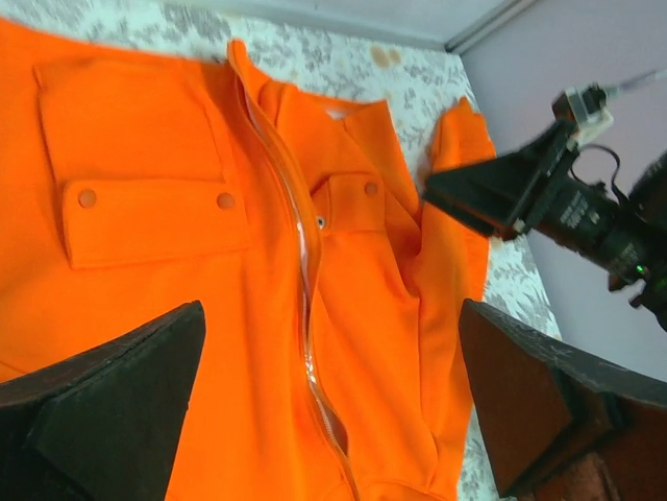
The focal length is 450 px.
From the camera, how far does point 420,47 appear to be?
80.6cm

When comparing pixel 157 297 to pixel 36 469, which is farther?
pixel 157 297

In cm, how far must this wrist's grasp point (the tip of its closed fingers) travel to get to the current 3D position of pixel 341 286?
35.5

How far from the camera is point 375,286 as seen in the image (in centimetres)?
54.3

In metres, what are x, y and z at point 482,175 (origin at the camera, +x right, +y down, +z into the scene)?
(0.127, -0.064, 0.380)

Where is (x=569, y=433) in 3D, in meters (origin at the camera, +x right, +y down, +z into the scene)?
(0.042, 0.032, 0.078)

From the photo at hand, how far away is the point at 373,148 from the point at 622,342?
567 millimetres

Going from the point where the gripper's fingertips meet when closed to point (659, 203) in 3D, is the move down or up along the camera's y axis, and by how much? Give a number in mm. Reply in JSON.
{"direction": "up", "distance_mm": 58}

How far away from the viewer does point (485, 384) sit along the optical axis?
122mm

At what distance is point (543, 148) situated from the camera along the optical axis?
36.5 cm

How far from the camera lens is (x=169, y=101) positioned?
0.440 metres

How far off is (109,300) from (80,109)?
16.6cm

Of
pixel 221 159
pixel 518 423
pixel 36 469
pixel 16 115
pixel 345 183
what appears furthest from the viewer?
pixel 345 183

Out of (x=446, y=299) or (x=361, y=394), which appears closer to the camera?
(x=361, y=394)

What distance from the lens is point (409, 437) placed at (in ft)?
1.633

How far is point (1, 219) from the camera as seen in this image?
32.5 cm

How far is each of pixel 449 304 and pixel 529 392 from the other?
490 mm

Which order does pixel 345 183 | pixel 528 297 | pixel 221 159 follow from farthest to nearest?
1. pixel 528 297
2. pixel 345 183
3. pixel 221 159

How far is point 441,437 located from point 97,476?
1.724 ft

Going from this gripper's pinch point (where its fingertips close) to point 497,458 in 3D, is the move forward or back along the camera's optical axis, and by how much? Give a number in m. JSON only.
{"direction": "back", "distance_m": 0.036}

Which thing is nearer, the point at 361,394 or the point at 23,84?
the point at 23,84

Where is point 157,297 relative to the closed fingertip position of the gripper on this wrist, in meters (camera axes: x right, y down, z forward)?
(-0.152, 0.021, 0.240)

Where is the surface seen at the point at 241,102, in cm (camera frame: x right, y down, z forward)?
(-9.5, -15.3, 46.5)

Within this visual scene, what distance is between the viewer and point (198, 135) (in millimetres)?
450

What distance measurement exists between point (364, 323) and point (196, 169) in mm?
243

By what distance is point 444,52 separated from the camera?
2.834 feet

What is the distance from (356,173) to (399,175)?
0.284ft
